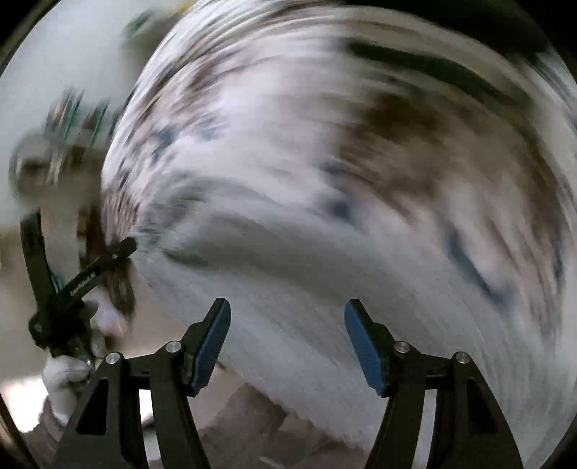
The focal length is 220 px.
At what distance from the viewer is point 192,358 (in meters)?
0.07

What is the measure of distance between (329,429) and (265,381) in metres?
0.09

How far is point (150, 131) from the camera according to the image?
332 millimetres

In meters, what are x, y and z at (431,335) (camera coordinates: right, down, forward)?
(0.108, 0.068, 0.136)

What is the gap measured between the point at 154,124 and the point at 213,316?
1.387ft

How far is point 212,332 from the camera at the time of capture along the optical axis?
3.40 inches

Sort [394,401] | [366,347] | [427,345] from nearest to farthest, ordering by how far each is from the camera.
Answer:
1. [394,401]
2. [366,347]
3. [427,345]

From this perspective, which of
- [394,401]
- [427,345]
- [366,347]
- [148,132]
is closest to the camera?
[394,401]

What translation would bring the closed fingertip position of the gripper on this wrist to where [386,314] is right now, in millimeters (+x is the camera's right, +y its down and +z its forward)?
(72, 16, 24)

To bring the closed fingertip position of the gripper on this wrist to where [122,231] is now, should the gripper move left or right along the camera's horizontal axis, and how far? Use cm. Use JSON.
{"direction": "left", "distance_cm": 36.7}

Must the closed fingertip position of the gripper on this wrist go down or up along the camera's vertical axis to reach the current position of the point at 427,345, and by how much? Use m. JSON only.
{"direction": "down", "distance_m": 0.040}

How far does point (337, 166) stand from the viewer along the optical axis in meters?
0.17

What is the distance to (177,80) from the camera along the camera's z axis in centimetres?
29.8

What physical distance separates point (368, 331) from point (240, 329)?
16.6cm

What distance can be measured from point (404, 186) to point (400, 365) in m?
0.13

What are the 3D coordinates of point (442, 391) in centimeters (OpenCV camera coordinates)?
(5.7, 5.4, 5.5)

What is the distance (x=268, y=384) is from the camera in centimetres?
20.5

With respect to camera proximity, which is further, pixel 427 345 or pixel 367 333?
pixel 427 345

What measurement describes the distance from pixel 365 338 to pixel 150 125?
1.612 ft

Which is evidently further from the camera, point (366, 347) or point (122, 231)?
point (122, 231)

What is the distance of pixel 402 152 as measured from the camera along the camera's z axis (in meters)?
0.14

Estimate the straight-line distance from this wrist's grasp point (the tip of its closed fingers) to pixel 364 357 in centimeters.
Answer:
5.7

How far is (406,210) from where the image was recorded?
0.15 meters

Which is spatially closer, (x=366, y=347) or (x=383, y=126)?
(x=366, y=347)

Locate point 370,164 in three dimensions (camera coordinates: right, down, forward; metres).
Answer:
(0.062, -0.064, 0.158)

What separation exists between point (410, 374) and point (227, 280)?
0.20 meters

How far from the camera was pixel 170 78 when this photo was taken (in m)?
0.32
